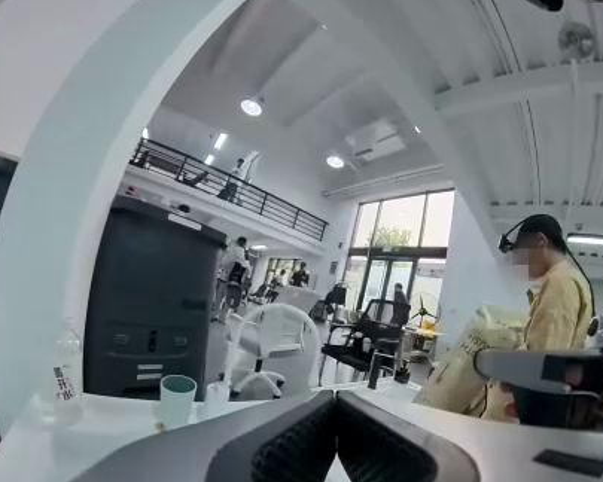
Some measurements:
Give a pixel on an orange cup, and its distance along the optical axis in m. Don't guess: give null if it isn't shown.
null
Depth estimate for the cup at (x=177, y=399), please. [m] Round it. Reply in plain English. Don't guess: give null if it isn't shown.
Somewhere near 0.4 metres.
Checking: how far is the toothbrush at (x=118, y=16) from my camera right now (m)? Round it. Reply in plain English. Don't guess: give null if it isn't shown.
null
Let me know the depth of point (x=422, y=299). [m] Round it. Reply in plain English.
Close to 4.8 metres.
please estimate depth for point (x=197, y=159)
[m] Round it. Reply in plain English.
I'd say 6.1 metres.
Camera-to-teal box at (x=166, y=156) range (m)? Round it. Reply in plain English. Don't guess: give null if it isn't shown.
null
